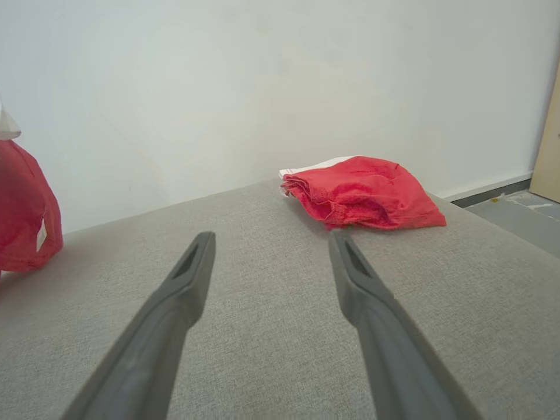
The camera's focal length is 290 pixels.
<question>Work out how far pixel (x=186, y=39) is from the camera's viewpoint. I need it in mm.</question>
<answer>591 millimeters</answer>
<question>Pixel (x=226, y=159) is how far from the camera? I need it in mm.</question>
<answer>698 millimeters</answer>
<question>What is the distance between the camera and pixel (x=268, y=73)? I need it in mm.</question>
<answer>649 millimeters</answer>
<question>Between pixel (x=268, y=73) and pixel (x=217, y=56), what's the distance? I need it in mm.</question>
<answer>113 millimeters</answer>
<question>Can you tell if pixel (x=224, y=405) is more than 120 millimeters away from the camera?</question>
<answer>Yes</answer>
